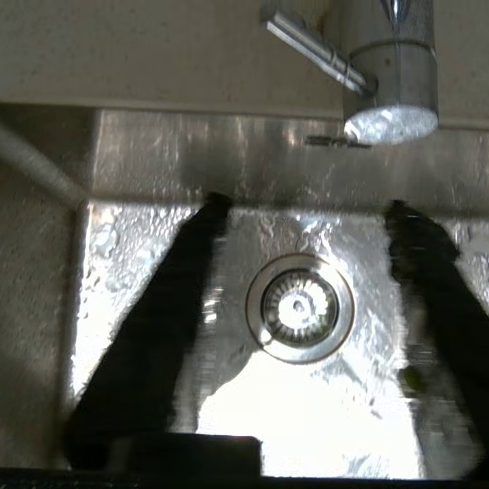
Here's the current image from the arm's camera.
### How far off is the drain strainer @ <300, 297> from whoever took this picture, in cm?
Roughly 47.1 centimetres

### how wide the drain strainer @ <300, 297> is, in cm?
Roughly 11.1 centimetres

